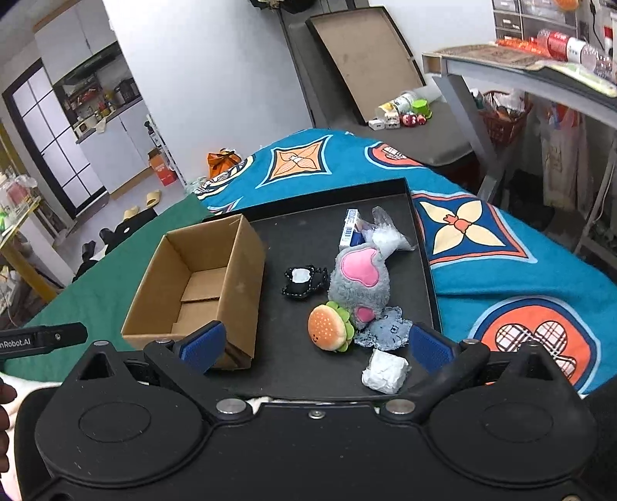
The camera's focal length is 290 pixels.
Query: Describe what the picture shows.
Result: A black gripper with blue pads faces a dark tray holding a cardboard box, a hamburger toy, a gray and pink plush and other small items, on a bed or table with a colorful patterned cloth in a cluttered room.
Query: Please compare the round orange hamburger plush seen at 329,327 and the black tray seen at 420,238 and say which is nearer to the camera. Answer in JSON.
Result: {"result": "round orange hamburger plush"}
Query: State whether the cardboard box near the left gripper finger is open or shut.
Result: Open
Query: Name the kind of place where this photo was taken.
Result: A cluttered home interior
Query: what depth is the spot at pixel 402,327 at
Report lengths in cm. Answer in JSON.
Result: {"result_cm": 30.6}
